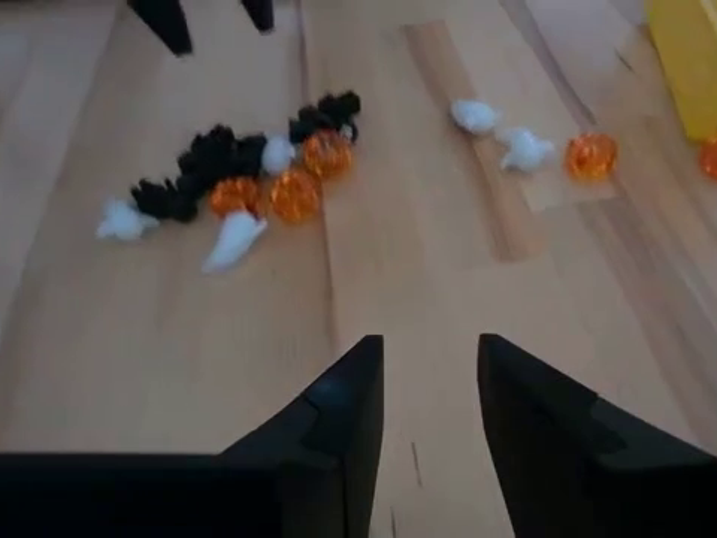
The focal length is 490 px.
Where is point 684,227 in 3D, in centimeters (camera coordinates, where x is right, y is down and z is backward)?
(14.1, -1.8, -20.0)

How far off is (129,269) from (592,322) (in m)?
0.195

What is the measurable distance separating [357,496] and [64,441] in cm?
14.9

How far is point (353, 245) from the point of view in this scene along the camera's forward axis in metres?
0.214

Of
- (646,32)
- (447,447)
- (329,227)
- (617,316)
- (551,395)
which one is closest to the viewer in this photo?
(551,395)

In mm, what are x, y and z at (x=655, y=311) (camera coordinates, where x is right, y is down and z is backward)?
(114, 16, -179)

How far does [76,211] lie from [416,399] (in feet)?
0.626

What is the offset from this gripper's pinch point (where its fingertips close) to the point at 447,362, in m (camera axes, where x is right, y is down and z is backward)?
(0.017, 0.015, -0.068)

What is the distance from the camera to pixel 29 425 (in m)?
0.180

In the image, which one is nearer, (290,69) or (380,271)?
(380,271)

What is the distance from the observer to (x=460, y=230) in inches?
8.37

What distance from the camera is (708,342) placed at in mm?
169

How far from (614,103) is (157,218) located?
242 mm

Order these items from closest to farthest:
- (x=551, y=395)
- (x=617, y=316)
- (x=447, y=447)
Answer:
1. (x=551, y=395)
2. (x=447, y=447)
3. (x=617, y=316)

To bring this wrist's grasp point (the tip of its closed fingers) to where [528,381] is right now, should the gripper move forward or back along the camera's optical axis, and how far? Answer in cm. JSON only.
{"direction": "back", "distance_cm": 3.0}

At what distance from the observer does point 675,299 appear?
0.181 metres

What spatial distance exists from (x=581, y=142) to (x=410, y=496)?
0.173 m

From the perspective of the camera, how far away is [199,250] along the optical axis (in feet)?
0.726

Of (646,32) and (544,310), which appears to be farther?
(646,32)

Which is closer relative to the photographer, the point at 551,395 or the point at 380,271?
the point at 551,395

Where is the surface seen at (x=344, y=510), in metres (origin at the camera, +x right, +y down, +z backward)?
(-0.002, 0.031, -0.063)

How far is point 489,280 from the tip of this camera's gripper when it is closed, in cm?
9.6

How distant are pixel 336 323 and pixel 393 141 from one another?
0.361 feet

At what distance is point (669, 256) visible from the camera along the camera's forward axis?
19.3cm

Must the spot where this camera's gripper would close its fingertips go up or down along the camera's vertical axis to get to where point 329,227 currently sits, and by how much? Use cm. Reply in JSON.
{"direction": "up", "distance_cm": 3.7}

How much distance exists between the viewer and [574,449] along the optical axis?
0.060 meters

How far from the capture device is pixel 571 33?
0.972ft
